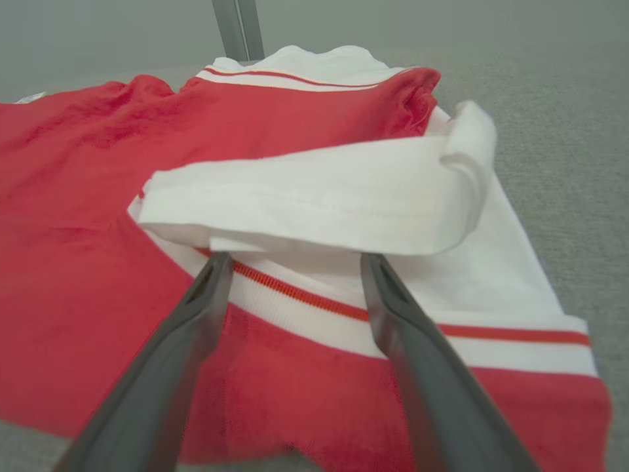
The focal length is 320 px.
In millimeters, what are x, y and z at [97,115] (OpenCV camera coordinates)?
(-154, -86, 214)

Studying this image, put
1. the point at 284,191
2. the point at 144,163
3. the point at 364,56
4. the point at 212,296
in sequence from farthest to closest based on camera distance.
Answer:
the point at 364,56 > the point at 144,163 > the point at 284,191 > the point at 212,296

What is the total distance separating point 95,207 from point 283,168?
0.108 meters

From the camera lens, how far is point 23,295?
0.115 metres

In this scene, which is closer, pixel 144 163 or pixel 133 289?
pixel 133 289

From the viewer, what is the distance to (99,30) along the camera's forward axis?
56.8 cm

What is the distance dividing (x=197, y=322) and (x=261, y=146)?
12.0 centimetres

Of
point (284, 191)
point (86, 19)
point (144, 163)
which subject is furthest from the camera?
point (86, 19)

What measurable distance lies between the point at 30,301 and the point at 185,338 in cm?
8.9

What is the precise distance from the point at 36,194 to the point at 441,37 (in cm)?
63.2

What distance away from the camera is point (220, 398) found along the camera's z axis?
0.095 metres

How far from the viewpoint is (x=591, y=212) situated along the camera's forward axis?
14.6 centimetres

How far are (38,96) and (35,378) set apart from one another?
314 mm

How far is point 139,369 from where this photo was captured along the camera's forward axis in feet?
0.207

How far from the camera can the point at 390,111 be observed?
6.79 inches

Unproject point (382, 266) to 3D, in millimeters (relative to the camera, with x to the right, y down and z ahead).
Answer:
(20, 9, 98)

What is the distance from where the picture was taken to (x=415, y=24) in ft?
1.820

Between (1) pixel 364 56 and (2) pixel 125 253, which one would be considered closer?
(2) pixel 125 253

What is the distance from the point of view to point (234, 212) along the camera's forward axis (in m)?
0.105

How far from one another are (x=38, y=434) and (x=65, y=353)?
0.028 metres

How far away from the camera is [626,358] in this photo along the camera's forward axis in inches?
4.26

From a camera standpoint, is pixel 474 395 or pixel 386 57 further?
pixel 386 57

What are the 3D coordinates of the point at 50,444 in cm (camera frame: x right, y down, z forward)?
(-8.7, 6.9, 9.6)
